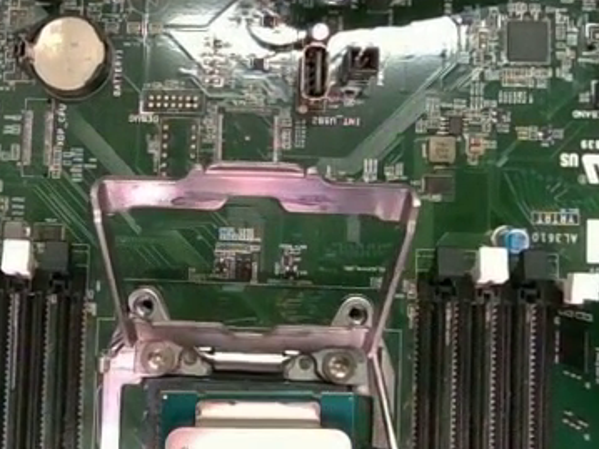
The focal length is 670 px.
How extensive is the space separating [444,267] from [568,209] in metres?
0.044

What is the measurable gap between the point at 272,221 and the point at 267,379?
0.134ft

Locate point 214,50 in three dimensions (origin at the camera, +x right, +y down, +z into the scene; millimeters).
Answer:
(-23, -47, 177)

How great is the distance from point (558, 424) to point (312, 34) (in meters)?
0.114

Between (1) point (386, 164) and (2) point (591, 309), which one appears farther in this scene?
(1) point (386, 164)

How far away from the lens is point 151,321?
0.171 m

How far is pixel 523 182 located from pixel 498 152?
0.010 metres

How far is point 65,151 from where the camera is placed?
173 mm

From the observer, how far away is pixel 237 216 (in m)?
0.176

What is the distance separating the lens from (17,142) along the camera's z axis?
0.563 feet

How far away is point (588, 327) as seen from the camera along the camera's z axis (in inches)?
6.30

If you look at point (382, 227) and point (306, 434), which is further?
point (382, 227)

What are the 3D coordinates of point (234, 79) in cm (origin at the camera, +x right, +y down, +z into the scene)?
(-1.8, -3.9, 17.7)

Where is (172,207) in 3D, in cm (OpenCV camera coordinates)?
(-3.4, -0.4, 17.4)

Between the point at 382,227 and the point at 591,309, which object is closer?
the point at 591,309

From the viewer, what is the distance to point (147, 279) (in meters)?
0.173

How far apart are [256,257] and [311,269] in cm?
1.5

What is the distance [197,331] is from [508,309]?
79 mm

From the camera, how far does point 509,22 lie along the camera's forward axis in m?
0.183

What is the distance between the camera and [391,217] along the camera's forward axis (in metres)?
0.179

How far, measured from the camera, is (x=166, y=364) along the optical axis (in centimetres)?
16.5
